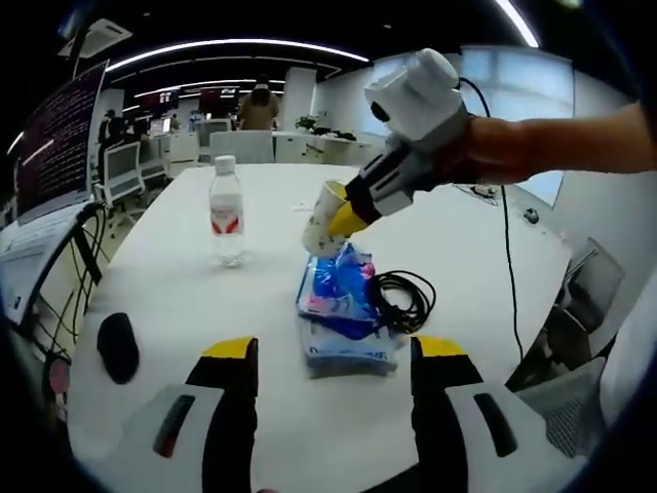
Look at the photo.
**Question:** What's the depth of pixel (242,111) in this frame?
(A) 102.0 cm
(B) 876.0 cm
(C) 427.7 cm
(D) 208.8 cm
**Answer:** D

**Question:** What's the depth of pixel (334,59) in this frame?
(A) 119.1 cm
(B) 210.0 cm
(C) 370.4 cm
**Answer:** C

**Question:** What's the depth of the blue packet at (344,314) in this frame?
(A) 25.3 cm
(B) 37.4 cm
(C) 17.1 cm
(D) 11.6 cm
**Answer:** A

**Question:** What's the depth of the cup at (326,219) in this frame?
(A) 36.9 cm
(B) 23.2 cm
**Answer:** B

